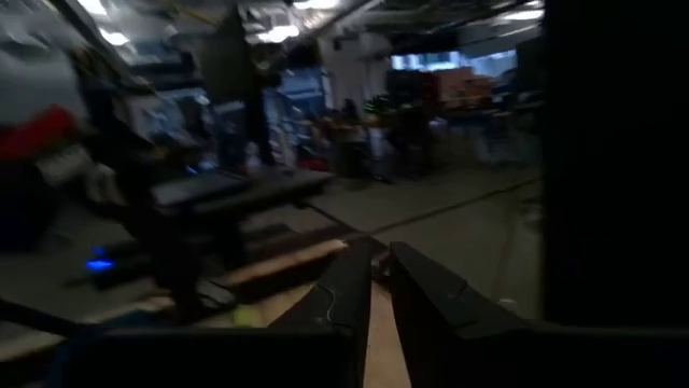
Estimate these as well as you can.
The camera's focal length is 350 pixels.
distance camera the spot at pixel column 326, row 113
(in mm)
It's roughly 5289 millimetres from the lens.
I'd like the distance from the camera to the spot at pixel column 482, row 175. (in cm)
Close to 444.6 centimetres.
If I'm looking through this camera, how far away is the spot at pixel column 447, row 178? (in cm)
I'd say 450.7 centimetres.
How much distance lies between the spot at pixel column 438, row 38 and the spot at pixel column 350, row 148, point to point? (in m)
~2.164 metres
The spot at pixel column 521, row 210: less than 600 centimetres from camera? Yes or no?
yes
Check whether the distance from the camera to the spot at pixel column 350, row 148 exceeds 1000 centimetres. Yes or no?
no
